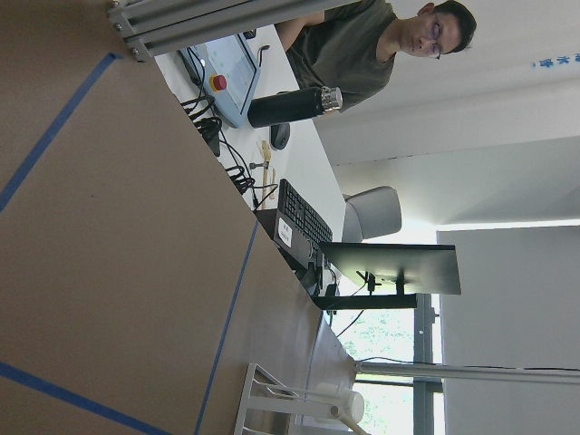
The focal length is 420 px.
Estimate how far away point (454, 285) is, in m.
1.198
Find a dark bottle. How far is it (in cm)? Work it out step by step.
Pixel: (306, 103)
Opposite edges: (291, 91), (297, 120)
Apparent size = √((297 − 291)² + (120 − 91)²) = 30 px
Actual size ≈ 6.7 cm
Depth = focal length × actual size / apparent size = 420 × 6.7 / 30 = 93.8 cm
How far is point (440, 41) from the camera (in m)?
1.539
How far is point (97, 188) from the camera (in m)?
0.464
